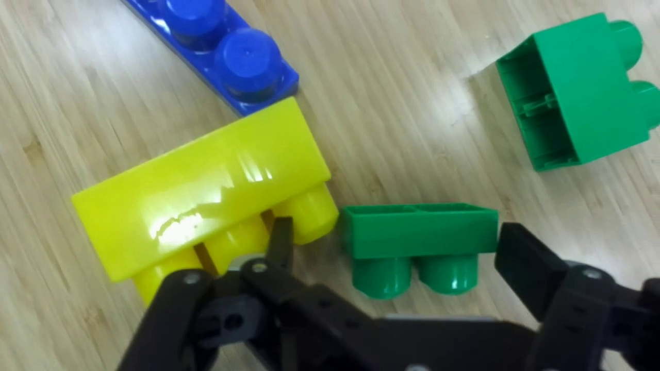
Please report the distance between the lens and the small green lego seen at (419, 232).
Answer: 15.7 cm
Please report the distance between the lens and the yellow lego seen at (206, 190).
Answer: 15.0 cm
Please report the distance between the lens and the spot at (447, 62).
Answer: 19.8 cm
